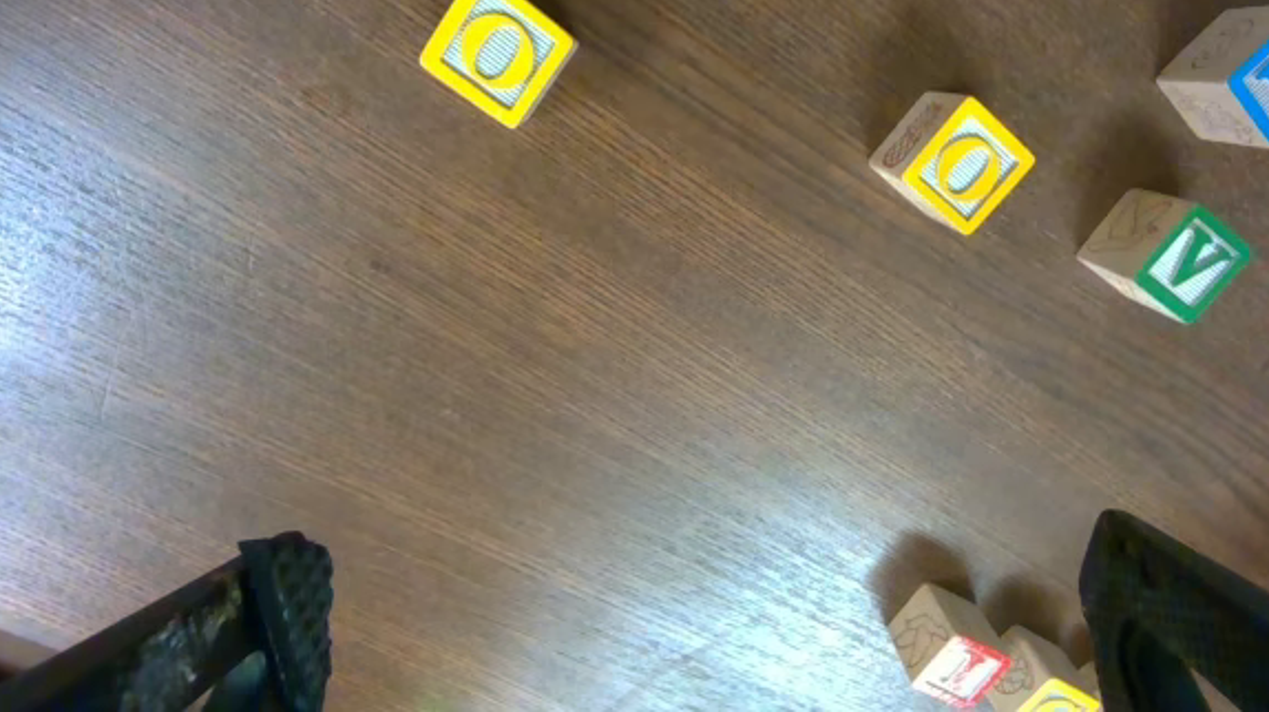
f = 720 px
Query: gripper aperture needed for the partly cropped yellow block at column 951, row 158? In centimetres, please.
Result: 3.9
Query: For the log: distance between the cube at column 1265, row 69 and the partly cropped yellow block at column 951, row 158? In centimetres, please.
Result: 9.7
